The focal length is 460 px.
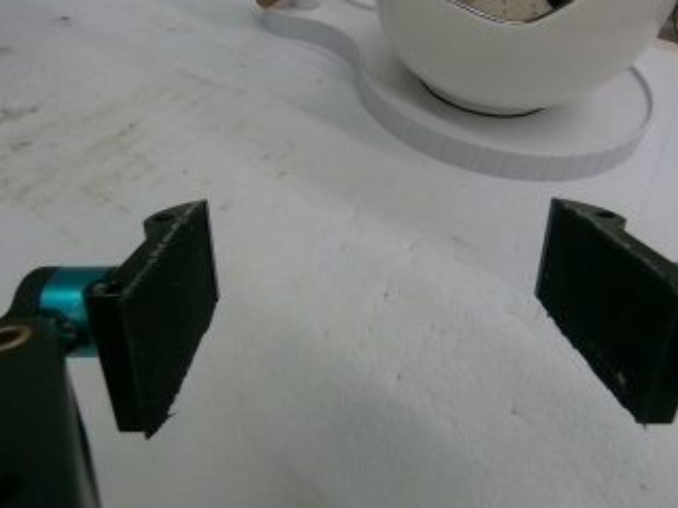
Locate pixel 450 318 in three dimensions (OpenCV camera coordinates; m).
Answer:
(0.041, 0.024, 0.169)

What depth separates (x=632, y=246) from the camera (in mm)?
86

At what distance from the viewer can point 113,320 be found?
72 mm

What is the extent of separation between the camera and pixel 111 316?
0.072 meters

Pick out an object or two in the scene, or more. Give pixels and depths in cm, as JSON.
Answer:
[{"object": "bowl", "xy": [515, 49], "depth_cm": 18.4}]

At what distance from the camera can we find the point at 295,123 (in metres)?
0.243

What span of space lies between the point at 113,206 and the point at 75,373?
0.082 metres

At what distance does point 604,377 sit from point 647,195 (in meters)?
0.170

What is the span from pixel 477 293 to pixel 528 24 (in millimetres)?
104

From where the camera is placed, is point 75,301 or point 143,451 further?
point 143,451

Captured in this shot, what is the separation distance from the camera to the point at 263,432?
13.8 cm

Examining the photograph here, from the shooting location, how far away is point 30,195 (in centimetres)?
19.7

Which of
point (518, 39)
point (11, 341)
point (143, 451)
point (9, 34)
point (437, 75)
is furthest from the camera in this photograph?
point (9, 34)

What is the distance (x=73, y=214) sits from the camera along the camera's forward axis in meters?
0.191

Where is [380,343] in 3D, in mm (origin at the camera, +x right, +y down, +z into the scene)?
(14, 31, 161)

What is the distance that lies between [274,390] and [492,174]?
0.148 metres

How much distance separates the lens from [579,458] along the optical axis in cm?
13.8

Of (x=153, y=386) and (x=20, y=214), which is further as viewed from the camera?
(x=20, y=214)
